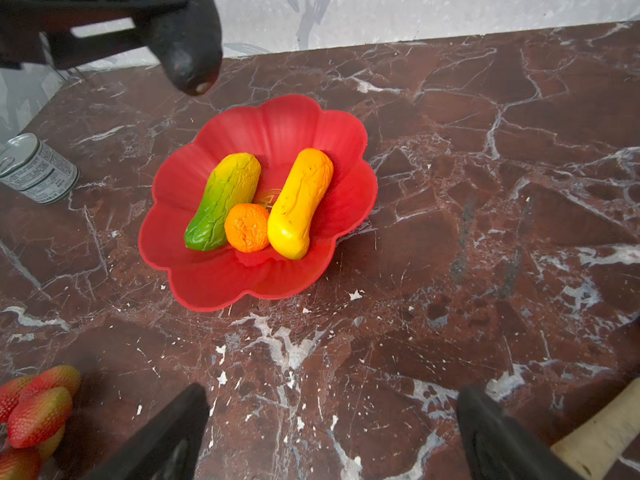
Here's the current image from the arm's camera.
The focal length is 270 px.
If the arm must stay on the far side of the blue toy shovel from the orange ball, which side of the blue toy shovel should it be on, right or left?
right

Which would be the incorrect pick if the instruction was 'take the one on the left in this view', the orange ball or the blue toy shovel?
the blue toy shovel

